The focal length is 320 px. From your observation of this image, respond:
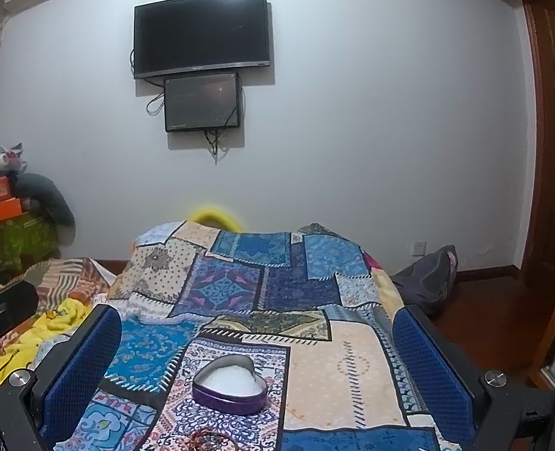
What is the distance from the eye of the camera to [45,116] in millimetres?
1563

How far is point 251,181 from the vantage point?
170.2 centimetres

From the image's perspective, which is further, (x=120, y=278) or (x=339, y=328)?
(x=120, y=278)

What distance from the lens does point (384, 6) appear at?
1428 millimetres

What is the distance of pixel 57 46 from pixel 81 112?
20.01 inches

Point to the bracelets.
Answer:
[214, 447]

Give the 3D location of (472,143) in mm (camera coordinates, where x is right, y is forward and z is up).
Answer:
(1170, 1643, 475)

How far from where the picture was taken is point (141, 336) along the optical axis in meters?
0.539

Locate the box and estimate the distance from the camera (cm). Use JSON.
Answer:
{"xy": [230, 386], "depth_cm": 40.9}

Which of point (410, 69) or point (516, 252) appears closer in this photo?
point (410, 69)

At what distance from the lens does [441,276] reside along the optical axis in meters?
1.538

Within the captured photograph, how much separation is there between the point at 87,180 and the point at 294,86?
1300 millimetres

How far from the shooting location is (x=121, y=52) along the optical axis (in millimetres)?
1485

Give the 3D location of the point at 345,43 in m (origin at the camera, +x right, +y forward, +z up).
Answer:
(0.375, 1.498, 0.948)

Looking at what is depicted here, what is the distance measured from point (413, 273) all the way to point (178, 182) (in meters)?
1.340

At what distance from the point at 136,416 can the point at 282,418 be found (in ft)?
0.644

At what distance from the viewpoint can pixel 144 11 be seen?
135.6cm

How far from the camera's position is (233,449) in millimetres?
311

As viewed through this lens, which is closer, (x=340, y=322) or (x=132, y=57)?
(x=340, y=322)
